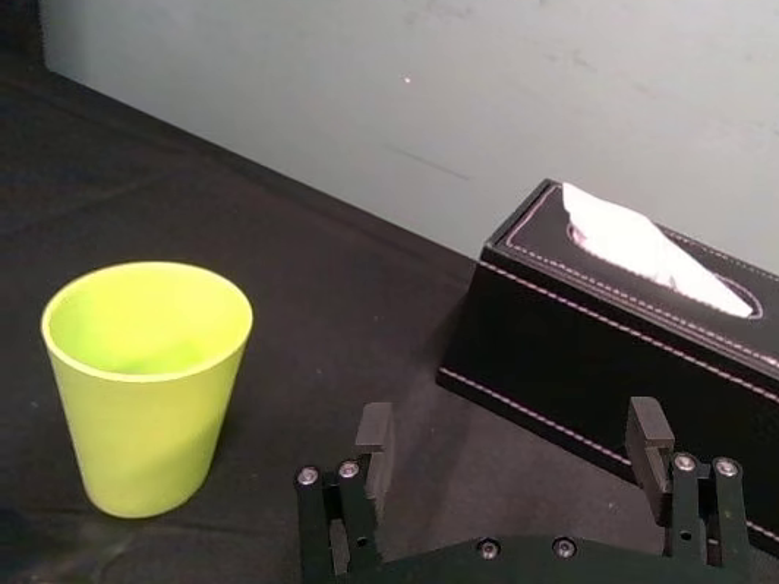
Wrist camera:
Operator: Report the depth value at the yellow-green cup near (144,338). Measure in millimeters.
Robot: The depth is 227 mm.
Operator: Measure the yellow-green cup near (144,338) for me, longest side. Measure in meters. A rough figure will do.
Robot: It's 0.09 m long.
